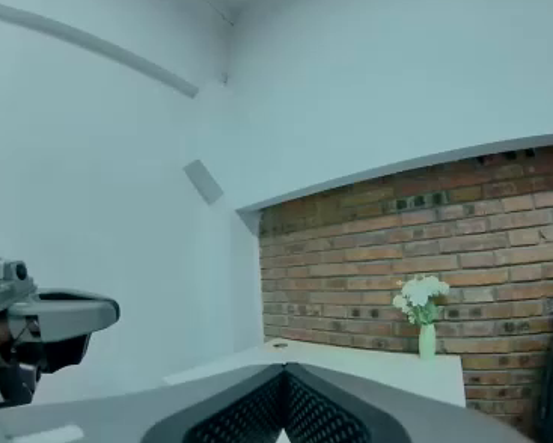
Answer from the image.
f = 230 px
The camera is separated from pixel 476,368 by 49.3 cm.
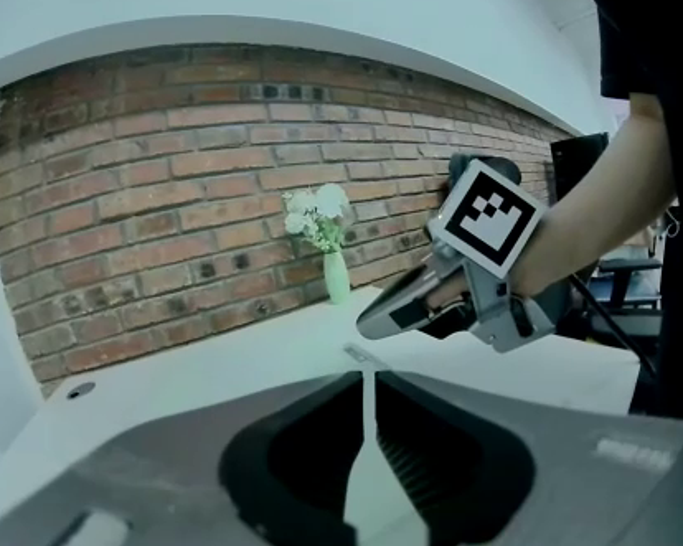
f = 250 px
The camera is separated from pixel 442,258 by 19.2 cm.
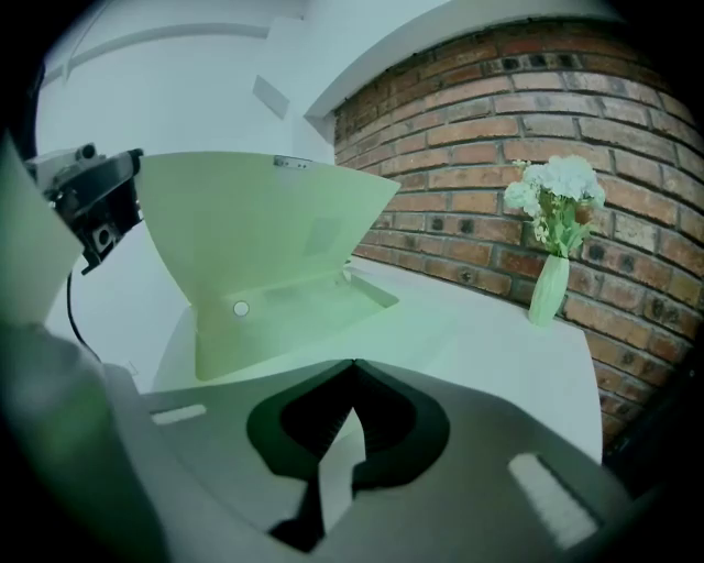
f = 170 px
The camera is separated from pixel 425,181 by 38.4 cm.
